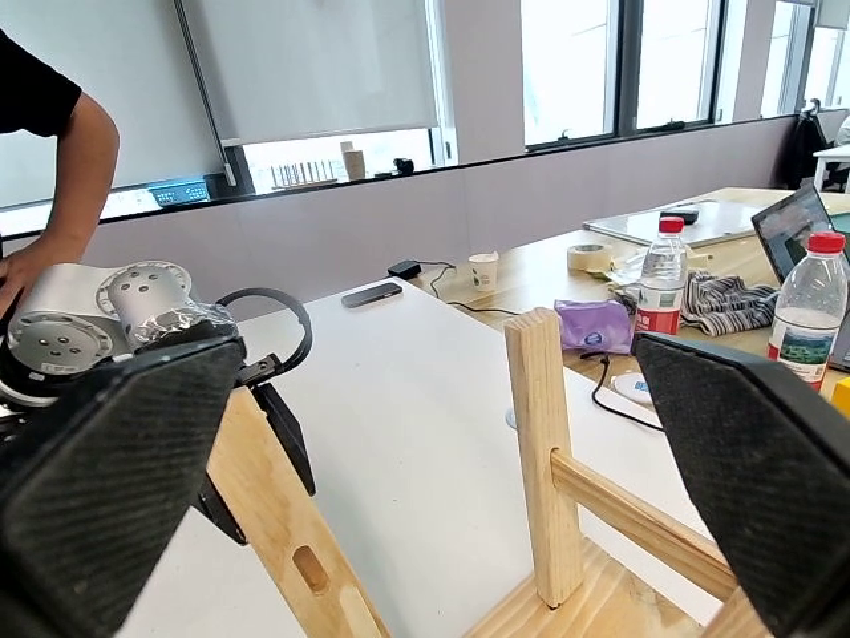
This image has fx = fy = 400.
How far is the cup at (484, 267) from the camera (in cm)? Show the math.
Physical span ≈ 9.8 cm
Endpoints: (484, 254), (484, 291)
Span in pixels = 291 − 254 = 37 px
Depth = focal length × physical span / span in pixels = 400 × 9.8 / 37 = 105.9 cm
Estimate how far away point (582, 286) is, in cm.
100.2
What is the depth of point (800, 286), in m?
0.47
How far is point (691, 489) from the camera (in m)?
0.08
